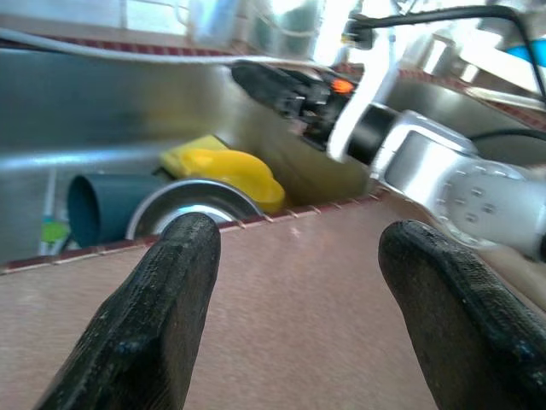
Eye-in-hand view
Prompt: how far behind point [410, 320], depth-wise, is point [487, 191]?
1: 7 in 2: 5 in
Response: 2

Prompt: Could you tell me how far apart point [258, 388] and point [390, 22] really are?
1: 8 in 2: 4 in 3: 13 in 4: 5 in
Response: 1

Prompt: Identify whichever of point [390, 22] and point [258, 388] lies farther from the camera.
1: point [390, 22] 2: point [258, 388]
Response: 1

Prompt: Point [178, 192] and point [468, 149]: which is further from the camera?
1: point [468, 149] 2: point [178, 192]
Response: 2

